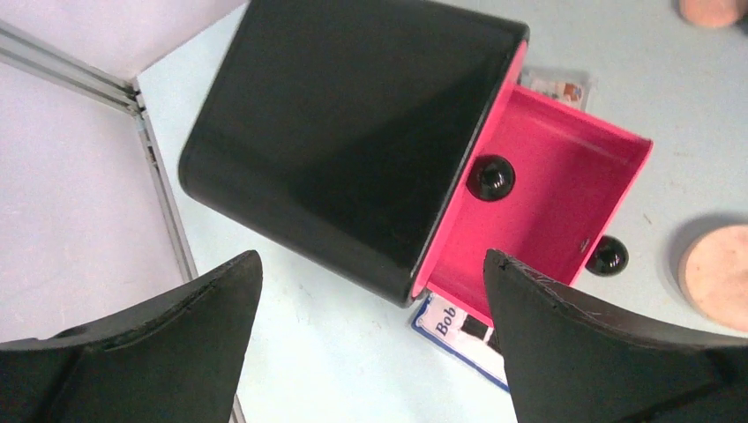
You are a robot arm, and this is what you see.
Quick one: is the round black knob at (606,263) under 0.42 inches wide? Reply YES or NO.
NO.
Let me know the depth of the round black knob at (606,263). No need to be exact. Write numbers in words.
Ten inches.
